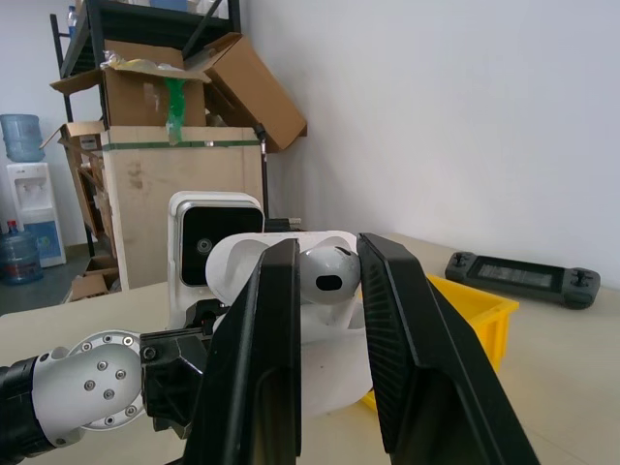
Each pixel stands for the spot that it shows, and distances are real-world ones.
The segment joining point column 162, row 355 and point column 234, row 75 has a length of 0.98 metres.
The z-distance from the camera to point column 162, row 355 is 0.16 metres.
The depth of point column 99, row 401 is 0.22 metres.
The depth of point column 246, row 198 is 0.21 metres.
Measured point to point, point column 143, row 253 and point column 255, row 177 are 0.37 metres apart.
The distance between the lens and point column 255, row 177 is 1.11 metres.
The z-distance from the camera to point column 28, row 422 is 0.21 metres.
